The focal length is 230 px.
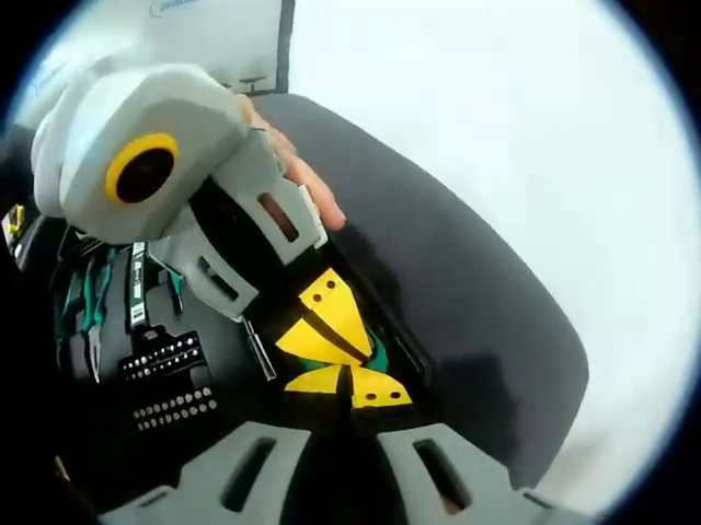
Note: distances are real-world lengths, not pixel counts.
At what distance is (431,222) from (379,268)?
110 millimetres

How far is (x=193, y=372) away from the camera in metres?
0.113

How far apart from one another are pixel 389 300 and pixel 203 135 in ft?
0.550

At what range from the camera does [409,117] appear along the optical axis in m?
0.362

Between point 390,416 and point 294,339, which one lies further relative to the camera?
point 294,339

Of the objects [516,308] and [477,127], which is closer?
[516,308]

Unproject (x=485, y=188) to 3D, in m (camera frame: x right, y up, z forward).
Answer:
(0.207, 0.111, 0.295)

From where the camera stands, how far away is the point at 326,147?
0.365 m

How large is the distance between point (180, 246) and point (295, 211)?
2.41 inches

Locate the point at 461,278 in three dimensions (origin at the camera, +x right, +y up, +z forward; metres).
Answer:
(0.114, -0.017, 0.215)

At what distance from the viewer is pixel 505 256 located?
0.847ft

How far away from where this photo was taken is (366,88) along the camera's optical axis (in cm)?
41.5

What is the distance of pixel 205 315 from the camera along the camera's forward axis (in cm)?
13.9

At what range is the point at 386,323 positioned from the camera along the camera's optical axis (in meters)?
0.152

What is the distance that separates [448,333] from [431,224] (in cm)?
13.9

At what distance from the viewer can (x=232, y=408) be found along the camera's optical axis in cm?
10.6

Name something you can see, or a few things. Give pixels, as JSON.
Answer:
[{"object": "open toolbox", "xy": [165, 438]}]

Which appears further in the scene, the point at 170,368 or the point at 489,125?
the point at 489,125
